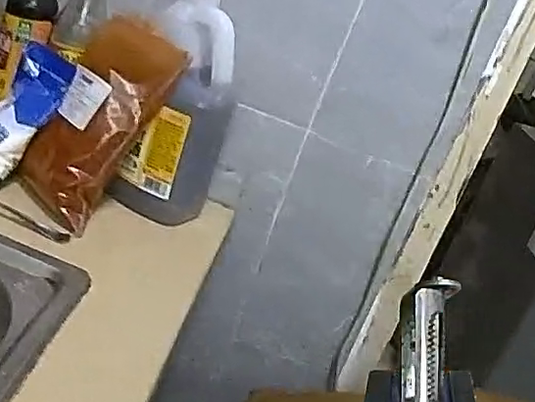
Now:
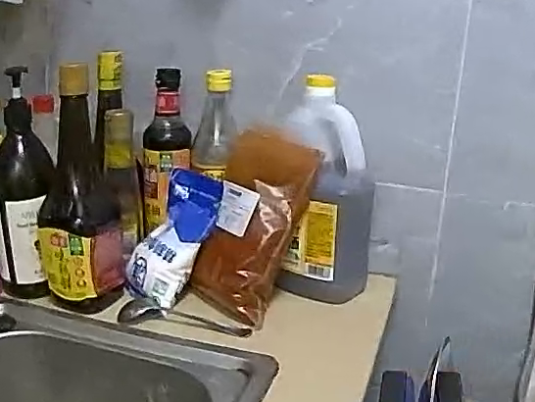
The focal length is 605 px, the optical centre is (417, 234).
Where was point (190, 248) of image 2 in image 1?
[25, 132]
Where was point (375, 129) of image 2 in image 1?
[252, 45]
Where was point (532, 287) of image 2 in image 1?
[376, 252]
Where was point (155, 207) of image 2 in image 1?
[0, 79]
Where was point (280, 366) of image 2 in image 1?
[92, 283]
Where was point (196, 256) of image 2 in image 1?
[29, 142]
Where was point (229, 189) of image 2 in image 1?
[82, 75]
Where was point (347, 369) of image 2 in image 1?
[163, 300]
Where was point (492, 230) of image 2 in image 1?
[347, 183]
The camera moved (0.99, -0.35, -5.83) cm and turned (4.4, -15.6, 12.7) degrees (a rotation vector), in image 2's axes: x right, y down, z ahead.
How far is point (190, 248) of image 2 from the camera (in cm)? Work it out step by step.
In image 1: (25, 132)
Lens distortion: too large to triangulate
Estimated depth: about 63.2 cm
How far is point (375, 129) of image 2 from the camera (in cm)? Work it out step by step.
In image 1: (252, 45)
Lens distortion: too large to triangulate
Estimated depth: about 71.8 cm
